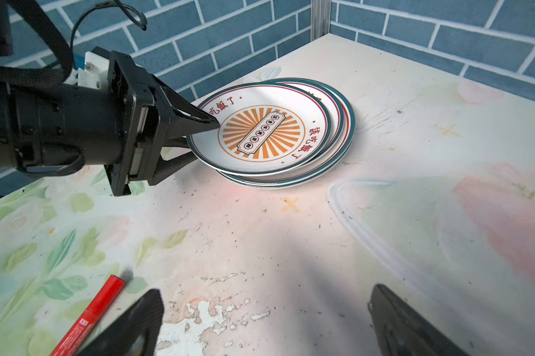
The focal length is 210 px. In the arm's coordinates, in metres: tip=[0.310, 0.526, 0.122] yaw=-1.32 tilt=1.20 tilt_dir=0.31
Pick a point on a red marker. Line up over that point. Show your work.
Red marker: pixel (95, 310)
Going straight down, the gripper lands at: (281, 333)
Error right in the image ≈ -0.171 m
Error up in the image ≈ 0.019 m
Image right, in the arm's axes = (cos(yaw), sin(yaw)) = (cos(-1.32), sin(-1.32)) = (0.248, -0.969)
Image up, in the arm's axes = (-sin(yaw), cos(yaw)) = (0.969, 0.248)
Move = error right × image right + error up × image up = -0.171 × (0.248, -0.969) + 0.019 × (0.969, 0.248) = (-0.024, 0.170) m
Goal = tip + move = (0.310, 0.526) + (-0.024, 0.170) = (0.286, 0.696) m
Length of the move = √((-0.024)² + 0.170²) = 0.172 m
Lined up already (within 0.02 m)? 0.172 ≥ 0.02, so no
